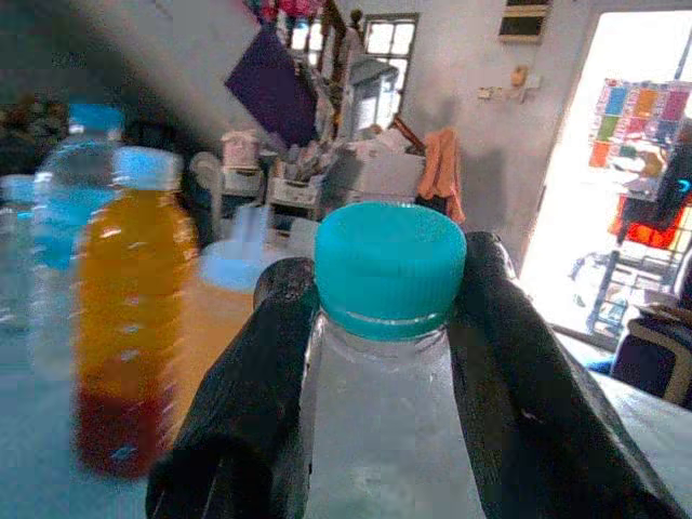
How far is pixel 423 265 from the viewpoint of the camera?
77 mm

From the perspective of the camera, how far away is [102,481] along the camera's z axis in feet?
0.830

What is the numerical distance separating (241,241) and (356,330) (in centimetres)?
11.6

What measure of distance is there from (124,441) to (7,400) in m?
0.125

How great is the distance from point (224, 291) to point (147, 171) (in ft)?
0.281

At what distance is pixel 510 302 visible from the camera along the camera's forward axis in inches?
2.85

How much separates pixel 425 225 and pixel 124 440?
0.769 feet

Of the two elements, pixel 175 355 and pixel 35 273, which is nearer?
pixel 175 355

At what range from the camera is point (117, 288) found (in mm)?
223

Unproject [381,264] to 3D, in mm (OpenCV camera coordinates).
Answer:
(6, 2, 77)

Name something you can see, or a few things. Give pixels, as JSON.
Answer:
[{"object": "clear bottle", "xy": [377, 412]}]

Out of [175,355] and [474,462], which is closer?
[474,462]

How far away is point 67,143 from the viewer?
310 mm

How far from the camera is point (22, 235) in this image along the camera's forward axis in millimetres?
369

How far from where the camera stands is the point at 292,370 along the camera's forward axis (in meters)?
0.062

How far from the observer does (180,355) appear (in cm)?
23.9

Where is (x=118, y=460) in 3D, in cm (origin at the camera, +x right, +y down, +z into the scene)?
(-12.8, 11.6, 24.5)

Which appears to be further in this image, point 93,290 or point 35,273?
point 35,273
